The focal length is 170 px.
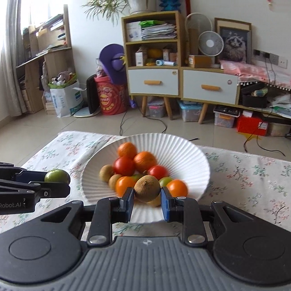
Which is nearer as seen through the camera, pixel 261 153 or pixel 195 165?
pixel 195 165

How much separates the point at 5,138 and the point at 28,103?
601 mm

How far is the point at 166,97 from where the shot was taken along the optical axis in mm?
1160

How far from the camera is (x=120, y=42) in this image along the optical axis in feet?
4.01

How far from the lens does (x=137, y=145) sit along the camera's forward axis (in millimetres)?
344

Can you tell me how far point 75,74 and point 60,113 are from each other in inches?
16.97

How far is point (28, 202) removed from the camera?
0.351ft

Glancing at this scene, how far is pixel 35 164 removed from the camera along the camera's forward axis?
37.0 centimetres

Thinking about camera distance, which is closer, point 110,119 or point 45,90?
point 110,119

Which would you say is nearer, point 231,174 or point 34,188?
point 34,188

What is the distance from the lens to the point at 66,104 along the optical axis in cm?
145.2

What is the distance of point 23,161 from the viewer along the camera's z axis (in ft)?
3.25

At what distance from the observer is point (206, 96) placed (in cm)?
101.5

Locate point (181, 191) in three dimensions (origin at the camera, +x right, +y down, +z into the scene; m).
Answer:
(0.044, 0.056, 0.199)

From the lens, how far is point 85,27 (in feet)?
4.07

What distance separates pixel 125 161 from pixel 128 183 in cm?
5.5

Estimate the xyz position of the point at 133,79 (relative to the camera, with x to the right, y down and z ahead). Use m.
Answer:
(-0.089, -0.477, 1.130)

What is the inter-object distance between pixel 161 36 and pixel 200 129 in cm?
68.2

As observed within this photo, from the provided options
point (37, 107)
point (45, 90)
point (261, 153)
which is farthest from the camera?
point (37, 107)

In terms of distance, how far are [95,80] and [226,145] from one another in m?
1.12

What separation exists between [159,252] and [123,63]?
4.251 feet

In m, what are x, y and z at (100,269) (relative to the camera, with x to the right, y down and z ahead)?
(-0.014, 0.038, 0.039)

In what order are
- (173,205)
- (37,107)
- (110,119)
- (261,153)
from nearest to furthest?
1. (173,205)
2. (261,153)
3. (110,119)
4. (37,107)
